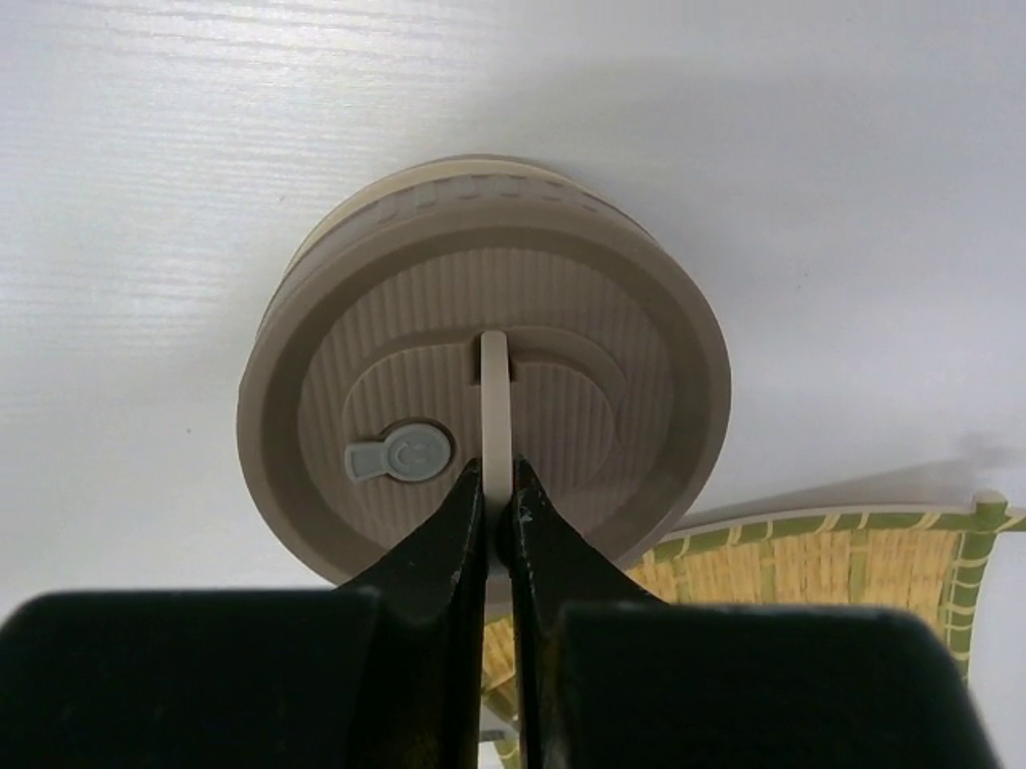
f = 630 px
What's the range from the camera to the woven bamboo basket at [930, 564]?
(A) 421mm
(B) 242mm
B

